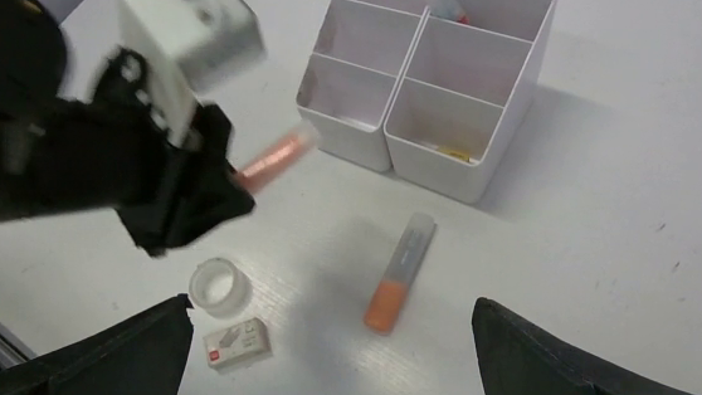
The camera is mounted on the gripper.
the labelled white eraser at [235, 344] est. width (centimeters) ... 3
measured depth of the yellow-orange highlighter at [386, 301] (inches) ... 17
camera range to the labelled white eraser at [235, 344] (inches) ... 17
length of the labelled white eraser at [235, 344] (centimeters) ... 6
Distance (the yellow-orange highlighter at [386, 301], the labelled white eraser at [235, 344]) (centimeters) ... 14
